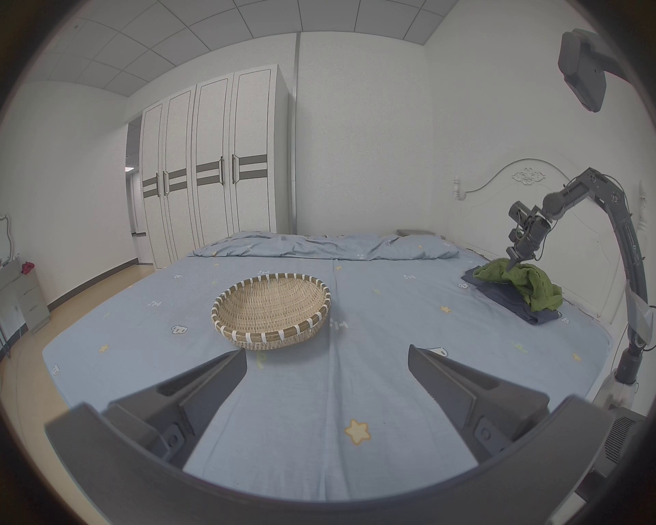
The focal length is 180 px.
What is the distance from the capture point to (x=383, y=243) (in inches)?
38.88

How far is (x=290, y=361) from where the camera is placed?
30.5cm

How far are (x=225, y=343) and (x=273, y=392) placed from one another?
168 millimetres

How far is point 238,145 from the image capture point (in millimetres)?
1175

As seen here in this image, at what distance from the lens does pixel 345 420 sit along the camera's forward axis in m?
0.199

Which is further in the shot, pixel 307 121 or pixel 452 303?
pixel 307 121

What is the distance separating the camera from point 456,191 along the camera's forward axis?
1265 millimetres

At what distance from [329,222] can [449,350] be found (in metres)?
1.731

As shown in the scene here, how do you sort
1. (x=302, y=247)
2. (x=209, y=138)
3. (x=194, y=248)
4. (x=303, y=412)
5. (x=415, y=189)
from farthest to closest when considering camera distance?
(x=415, y=189) → (x=194, y=248) → (x=209, y=138) → (x=302, y=247) → (x=303, y=412)

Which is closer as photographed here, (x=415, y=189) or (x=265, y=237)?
(x=265, y=237)

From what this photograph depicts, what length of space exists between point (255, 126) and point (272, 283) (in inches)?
53.49

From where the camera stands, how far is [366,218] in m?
1.889

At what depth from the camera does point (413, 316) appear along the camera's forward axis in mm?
441

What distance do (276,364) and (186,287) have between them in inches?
20.75

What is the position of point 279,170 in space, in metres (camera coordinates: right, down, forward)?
(-0.422, -0.812, 1.411)

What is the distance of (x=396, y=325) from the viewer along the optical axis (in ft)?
1.336

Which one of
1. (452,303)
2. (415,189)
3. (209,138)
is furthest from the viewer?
(415,189)

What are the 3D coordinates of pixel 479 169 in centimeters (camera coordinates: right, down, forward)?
(111.6, -69.0, 95.6)

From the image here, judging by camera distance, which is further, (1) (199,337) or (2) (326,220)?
(2) (326,220)

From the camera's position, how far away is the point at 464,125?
39.53 inches

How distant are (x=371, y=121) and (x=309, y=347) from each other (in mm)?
2113

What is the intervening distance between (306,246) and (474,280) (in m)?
0.824

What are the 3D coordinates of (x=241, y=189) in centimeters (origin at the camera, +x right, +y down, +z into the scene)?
(-70.3, -60.3, 129.5)
